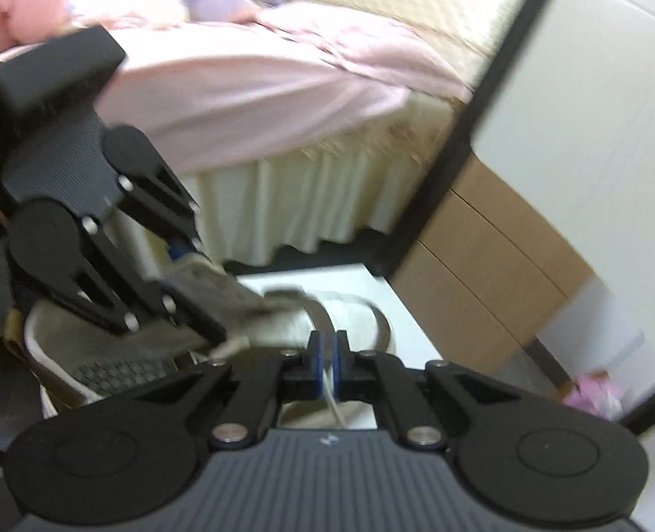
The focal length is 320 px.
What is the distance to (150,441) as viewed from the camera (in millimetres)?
48

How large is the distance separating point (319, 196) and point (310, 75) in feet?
0.842

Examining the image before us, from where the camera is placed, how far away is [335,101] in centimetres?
54.0

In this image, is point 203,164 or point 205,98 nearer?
point 205,98

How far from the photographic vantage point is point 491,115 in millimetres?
263

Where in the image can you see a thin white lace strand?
[331,397]

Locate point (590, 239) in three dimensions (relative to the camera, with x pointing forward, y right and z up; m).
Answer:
(0.201, 0.210, 0.020)

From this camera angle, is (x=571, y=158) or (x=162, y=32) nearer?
(x=571, y=158)

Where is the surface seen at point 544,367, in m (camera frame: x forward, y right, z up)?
(0.917, 0.746, -0.354)

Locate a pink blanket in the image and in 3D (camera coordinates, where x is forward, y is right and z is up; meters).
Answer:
[247,86], at (0.430, -0.120, 0.268)

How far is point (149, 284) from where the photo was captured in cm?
16.2

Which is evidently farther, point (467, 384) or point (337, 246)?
point (337, 246)

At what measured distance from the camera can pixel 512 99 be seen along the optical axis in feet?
0.793

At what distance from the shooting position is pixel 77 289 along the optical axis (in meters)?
0.123

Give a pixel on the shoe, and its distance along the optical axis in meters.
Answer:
(353, 315), 0.256 meters

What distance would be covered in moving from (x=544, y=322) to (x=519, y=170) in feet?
1.320

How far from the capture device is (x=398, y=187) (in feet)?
2.725

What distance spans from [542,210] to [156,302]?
29.4 cm

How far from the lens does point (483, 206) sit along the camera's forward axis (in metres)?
0.568

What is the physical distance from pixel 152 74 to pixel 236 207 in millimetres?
289
